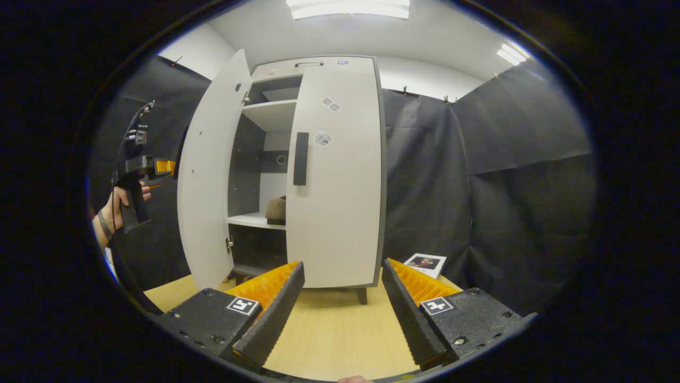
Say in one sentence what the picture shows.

It is a fisheye view of a partly open white cabinet, with a gripper's jaws in front and a hand holding another device at the left.

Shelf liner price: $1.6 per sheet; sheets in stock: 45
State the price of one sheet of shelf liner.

$1.6

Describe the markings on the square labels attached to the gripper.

Black and white blocky marker patterns

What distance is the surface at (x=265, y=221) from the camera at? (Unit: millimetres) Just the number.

489

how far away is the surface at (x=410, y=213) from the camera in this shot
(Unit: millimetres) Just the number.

1001

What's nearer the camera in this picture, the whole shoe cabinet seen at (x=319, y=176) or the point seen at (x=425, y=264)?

whole shoe cabinet

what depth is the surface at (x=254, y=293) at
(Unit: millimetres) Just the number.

82

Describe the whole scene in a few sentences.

A pale cabinet with dark edges and legs stands on a light wood floor, its left door open to show shelves with a brownish object on one of them. Black sheets cover the walls around it, and a hand on the left holds a black device with an orange part. Two black and orange gripper jaws reach in from the bottom of the view.

